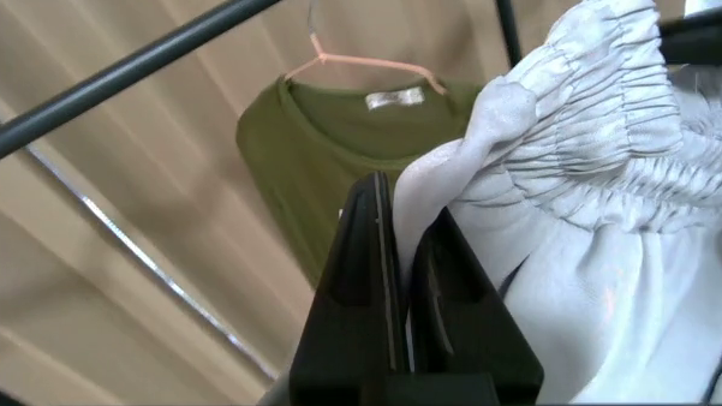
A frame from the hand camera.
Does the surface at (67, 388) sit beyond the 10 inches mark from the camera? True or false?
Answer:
True
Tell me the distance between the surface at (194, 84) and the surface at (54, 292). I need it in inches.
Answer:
Around 13.9 inches
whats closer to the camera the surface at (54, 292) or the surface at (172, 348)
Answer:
The surface at (54, 292)
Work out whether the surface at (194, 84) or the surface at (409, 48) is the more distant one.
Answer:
The surface at (409, 48)
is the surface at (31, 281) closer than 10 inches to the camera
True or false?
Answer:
False
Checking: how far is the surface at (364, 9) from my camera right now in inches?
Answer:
Around 22.6 inches
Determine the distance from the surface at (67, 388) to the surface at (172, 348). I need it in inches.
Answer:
Around 6.3 inches
